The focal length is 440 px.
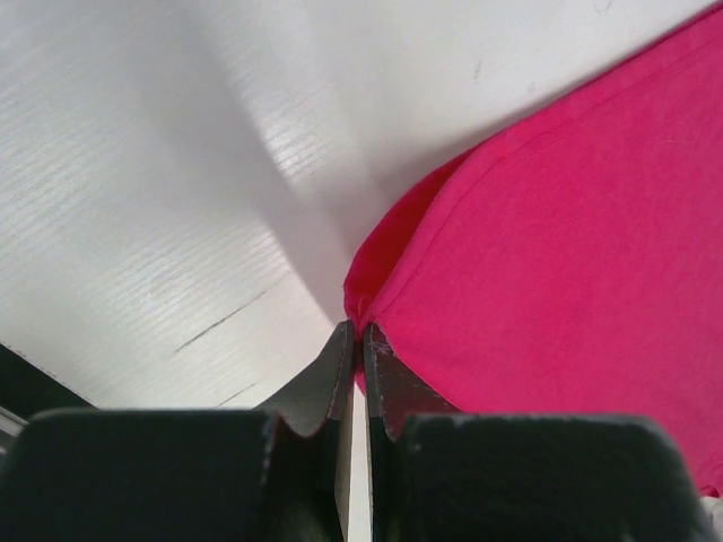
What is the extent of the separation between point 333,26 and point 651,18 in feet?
0.491

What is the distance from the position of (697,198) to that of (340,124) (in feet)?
0.764

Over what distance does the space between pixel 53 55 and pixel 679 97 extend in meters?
0.273

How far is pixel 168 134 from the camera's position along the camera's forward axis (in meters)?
0.153

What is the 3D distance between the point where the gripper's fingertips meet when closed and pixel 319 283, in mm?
60

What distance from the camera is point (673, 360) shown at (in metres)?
0.340

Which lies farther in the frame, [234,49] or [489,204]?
[489,204]

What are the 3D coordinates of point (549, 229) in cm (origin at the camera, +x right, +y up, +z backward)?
(9.7, 2.5, -23.2)

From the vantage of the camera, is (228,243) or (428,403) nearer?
(428,403)

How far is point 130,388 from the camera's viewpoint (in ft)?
0.644

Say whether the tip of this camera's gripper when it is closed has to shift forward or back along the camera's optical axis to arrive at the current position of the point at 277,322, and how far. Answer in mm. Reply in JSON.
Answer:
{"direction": "forward", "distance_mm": 57}

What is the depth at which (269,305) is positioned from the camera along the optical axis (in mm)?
201

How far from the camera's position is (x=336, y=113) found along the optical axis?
0.558 feet

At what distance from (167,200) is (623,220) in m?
0.237

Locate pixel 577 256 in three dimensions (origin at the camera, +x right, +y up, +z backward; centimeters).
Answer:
(12.0, 1.2, -24.9)

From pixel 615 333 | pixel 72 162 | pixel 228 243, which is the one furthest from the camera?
pixel 615 333

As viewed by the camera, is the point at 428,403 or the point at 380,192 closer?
the point at 428,403

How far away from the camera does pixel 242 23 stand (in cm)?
14.5

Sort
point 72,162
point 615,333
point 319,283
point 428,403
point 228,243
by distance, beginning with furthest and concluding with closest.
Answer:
point 615,333 > point 319,283 > point 228,243 > point 72,162 > point 428,403

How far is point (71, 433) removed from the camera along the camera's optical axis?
0.033 metres

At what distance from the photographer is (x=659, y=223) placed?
264mm

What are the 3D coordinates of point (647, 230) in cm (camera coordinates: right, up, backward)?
(17.0, 2.8, -26.3)

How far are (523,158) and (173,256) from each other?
16.1 cm

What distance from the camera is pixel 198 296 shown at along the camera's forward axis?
0.611 feet

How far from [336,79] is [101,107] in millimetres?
80

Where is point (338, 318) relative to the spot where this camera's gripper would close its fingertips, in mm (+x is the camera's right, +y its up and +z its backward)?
(-11, -3, -68)

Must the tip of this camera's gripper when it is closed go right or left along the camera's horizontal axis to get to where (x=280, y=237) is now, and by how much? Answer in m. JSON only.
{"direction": "left", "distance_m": 0.034}
